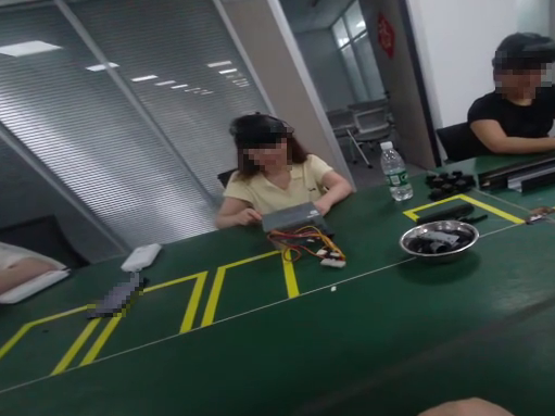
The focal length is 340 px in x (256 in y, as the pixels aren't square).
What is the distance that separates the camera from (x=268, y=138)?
1.342 meters

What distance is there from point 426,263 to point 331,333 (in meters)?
0.261

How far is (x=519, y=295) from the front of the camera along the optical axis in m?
0.425

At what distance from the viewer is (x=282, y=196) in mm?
1454

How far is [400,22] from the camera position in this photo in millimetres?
2532

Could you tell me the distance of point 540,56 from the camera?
948mm

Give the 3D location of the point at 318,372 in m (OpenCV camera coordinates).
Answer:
(0.053, 0.300, 0.447)

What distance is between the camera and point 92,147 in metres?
4.168

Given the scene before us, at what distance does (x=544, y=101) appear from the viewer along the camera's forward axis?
3.757 ft

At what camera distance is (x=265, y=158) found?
1365 millimetres

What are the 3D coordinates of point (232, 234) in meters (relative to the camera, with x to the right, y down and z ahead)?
(-0.141, 0.124, 1.277)

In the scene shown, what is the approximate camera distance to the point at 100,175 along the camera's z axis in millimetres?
4066

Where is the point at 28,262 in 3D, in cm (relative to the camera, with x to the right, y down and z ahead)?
(-76.3, 24.9, 139.2)
